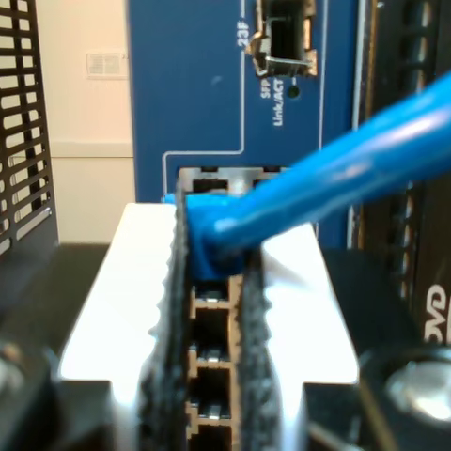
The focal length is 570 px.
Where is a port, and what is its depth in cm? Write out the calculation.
Location: (280, 49)
Endpoints: (252, 38), (311, 37)
Span in pixels = sqrt((311 - 252)**2 + (38 - 37)**2) = 59 px
Real span ~ 1.1 cm
Distance from the camera = focal length * real span / span in pixels = 570 * 1.1 / 59 = 10.6 cm
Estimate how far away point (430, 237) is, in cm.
11.0
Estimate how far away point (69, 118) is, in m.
2.300
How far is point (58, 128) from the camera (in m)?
2.308
